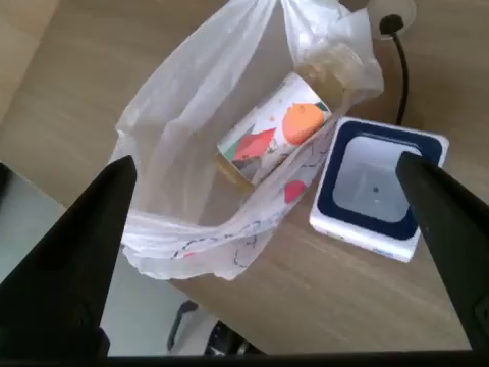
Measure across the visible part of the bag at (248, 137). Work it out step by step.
Real span ≈ 21.0 cm
Endpoints: (157, 69), (310, 184)
Span in the image = √((310 - 157)² + (184 - 69)²) = 191 px
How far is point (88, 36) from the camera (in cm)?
57.5
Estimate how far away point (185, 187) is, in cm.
40.9
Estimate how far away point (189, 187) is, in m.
0.408
